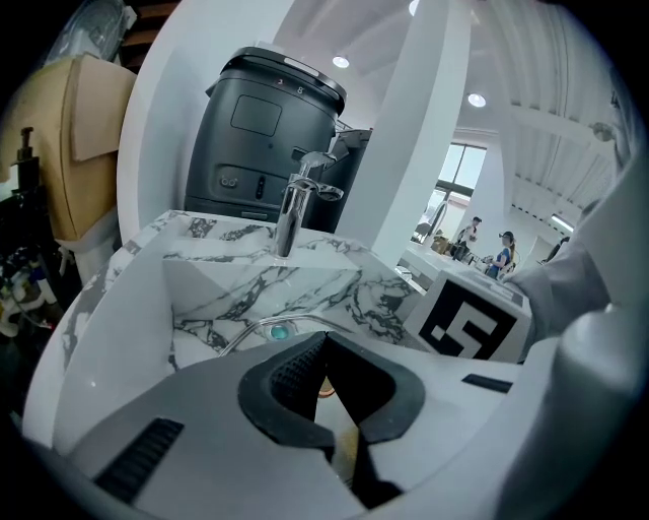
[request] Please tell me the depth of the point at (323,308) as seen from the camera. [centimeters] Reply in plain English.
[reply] Maybe 37.6 centimeters.
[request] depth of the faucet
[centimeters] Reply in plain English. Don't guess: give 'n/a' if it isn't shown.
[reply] Maybe 25.0 centimeters.
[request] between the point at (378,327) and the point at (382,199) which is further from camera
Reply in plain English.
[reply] Probably the point at (382,199).
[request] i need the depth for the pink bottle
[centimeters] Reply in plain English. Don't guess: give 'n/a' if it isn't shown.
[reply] n/a
